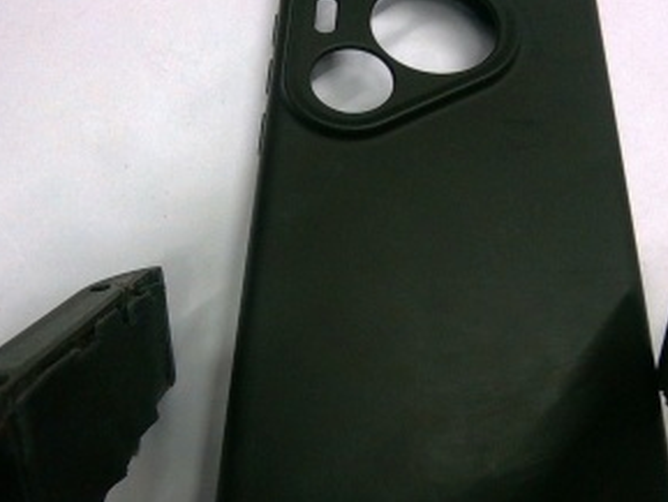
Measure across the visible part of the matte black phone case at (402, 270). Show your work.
Physical size ≈ 6.9 cm
Edges: (248, 270), (639, 270)
Apparent size = 639 - 248 = 391 px
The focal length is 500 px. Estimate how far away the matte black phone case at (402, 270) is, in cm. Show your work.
Depth = focal length · physical size / apparent size = 500 · 6.9 / 391 = 8.8 cm
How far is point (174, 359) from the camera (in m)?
0.094
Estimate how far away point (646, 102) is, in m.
0.124
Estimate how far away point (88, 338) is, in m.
0.064
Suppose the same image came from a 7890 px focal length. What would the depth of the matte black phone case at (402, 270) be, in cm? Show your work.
Depth = focal length · physical size / apparent size = 7890 · 6.9 / 391 = 139.2 cm
